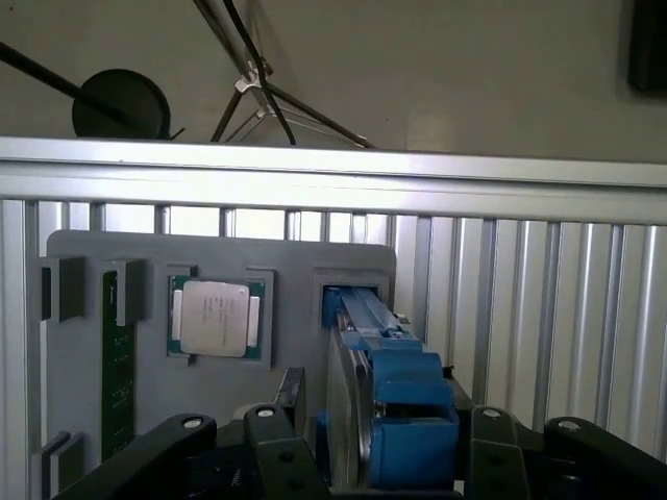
### Which is further off, point (198, 368) or point (217, 119)? Tell me briefly.
Looks like point (217, 119).

### How far is point (154, 416) from me, looking through this camera? Use centimetres. Tell me briefly.
About 24.5 cm.

### How far away does point (312, 303) sit from the point where this was shot? Use centimetres. Tell me briefly.
24.8 cm or so.

### Measure point (48, 335) to point (217, 119), straight line. Use centimetres. Tell me briefly.
Around 86.9 cm.

### What is the distance between the camera and point (48, 335)? Use centimetres. Tell me briefly.
24.5 cm.

### Is the camera more than 13 cm away from point (558, 409)?
Yes

